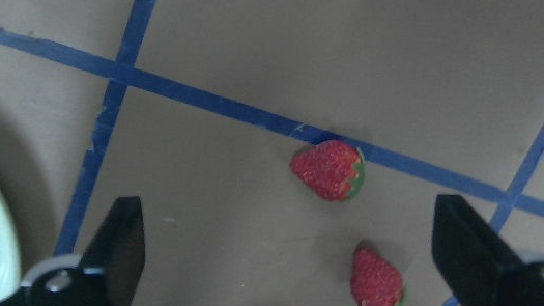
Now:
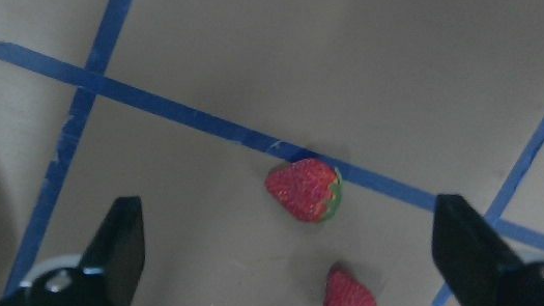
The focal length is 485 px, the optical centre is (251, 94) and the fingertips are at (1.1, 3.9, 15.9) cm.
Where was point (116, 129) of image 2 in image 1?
[147, 117]
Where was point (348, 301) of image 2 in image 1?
[374, 277]
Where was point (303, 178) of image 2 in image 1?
[326, 159]
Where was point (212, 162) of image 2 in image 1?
[239, 147]
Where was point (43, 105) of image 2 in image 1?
[77, 97]
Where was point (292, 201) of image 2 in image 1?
[317, 181]
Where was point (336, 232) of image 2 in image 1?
[360, 211]
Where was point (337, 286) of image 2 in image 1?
[363, 263]
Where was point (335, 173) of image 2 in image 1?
[357, 153]
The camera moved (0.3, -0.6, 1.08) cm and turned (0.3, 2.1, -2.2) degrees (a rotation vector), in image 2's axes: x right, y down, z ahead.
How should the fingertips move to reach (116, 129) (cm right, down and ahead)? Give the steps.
Match in image 1: (147, 117)
Lens distortion: small, but there's too little parallax to triangulate reliably
Depth ≈ 24.4 cm
Right of the camera = (x - centre x) * depth / focal length = (116 - 251) * 24.4 / 485 = -6.8 cm
Down from the camera = (y - centre y) * depth / focal length = (129 - 94) * 24.4 / 485 = 1.8 cm
From the fingertips = (right, down, depth) - fingertips = (-6.8, 1.8, 24.4) - (1.1, 3.9, 15.9) = (-7.9, -2.1, 8.5) cm
Between the fingers? no
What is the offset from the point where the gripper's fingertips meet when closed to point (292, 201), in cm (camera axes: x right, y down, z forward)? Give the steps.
Match in image 1: (317, 181)
Lens distortion: small
Corrected for the turn = (317, 181) rotated by (-0.3, -2.1, 2.2) degrees = (296, 185)
Disparity in y = 185 - 201 = -16 px
Pixels from centre = 185 - 94 = 91 px
Depth = (focal length * move down - pixels from centre * move ahead) / disparity = (485 * (-0.6) - 91 * 1.08) / (-16) = (-291 - 98.28) / (-16) = -389.28 / (-16) = 24.3 cm
Right of the camera = (x - centre x) * depth / focal length = (292 - 251) * 24.3 / 485 = 2.1 cm
Down from the camera = (y - centre y) * depth / focal length = (201 - 94) * 24.3 / 485 = 5.4 cm
From the fingertips = (right, down, depth) - fingertips = (2.1, 5.4, 24.3) - (1.1, 3.9, 15.9) = (1.0, 1.5, 8.4) cm
Between the fingers? no
